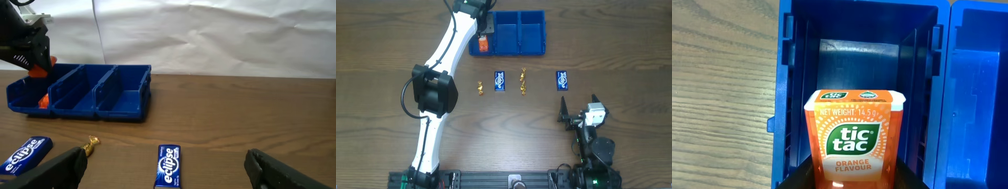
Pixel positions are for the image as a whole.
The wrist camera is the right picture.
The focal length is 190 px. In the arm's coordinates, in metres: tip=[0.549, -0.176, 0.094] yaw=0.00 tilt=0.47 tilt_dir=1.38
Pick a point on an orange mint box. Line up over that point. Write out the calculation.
Orange mint box: at (854, 140)
Where the gripper would land: (850, 166)
Offset right in the picture ≈ 0.000 m
Offset up in the picture ≈ 0.019 m
Picture right, in the arm's axes = (cos(yaw), sin(yaw)) = (cos(0.00), sin(0.00)) = (1.000, 0.000)
Picture up, in the arm's axes = (-sin(yaw), cos(yaw)) = (0.000, 1.000)
Move = offset right × picture right + offset up × picture up = 0.000 × (1.000, 0.000) + 0.019 × (0.000, 1.000) = (0.000, 0.019) m
New position = tip + move = (0.549, -0.176) + (0.000, 0.019) = (0.549, -0.157) m
Distance to move = √(0.000² + 0.019²) = 0.019 m
Already lined up (within 0.02 m)? 0.019 < 0.02, so yes
